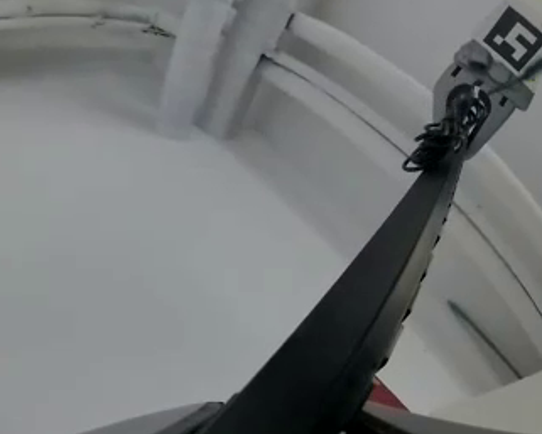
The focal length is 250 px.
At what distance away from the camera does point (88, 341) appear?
0.339m

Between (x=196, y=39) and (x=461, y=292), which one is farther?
(x=461, y=292)

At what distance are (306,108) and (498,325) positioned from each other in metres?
1.207

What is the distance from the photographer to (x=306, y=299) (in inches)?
24.73

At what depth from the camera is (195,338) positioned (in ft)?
1.417

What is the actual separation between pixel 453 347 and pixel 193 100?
4.292ft

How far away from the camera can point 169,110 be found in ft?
2.783

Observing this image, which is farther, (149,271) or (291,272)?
(291,272)

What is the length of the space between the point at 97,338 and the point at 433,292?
1149 millimetres

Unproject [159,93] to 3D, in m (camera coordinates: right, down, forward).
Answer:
(-0.522, -0.607, 1.153)

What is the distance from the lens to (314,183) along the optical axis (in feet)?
3.723

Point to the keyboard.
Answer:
(385,281)

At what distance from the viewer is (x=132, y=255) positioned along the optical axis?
1.647 feet

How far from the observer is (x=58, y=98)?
0.826 m

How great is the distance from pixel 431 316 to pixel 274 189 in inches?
30.26

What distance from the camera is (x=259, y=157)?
3.544 feet

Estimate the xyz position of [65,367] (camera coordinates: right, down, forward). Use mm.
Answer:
(-333, 223, 291)

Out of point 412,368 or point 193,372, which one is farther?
point 412,368
